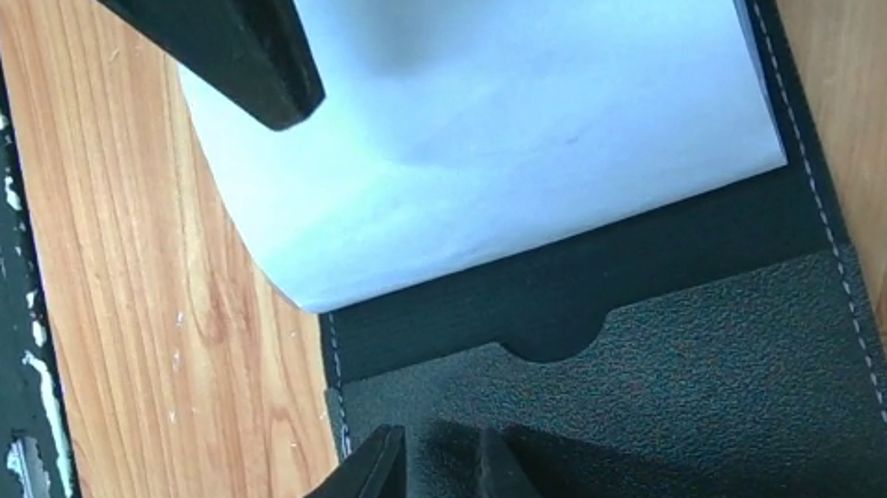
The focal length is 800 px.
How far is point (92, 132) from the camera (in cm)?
19.0
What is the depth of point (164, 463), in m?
0.21
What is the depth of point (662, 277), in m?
0.14
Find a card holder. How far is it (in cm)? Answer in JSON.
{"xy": [662, 352], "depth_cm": 14.1}
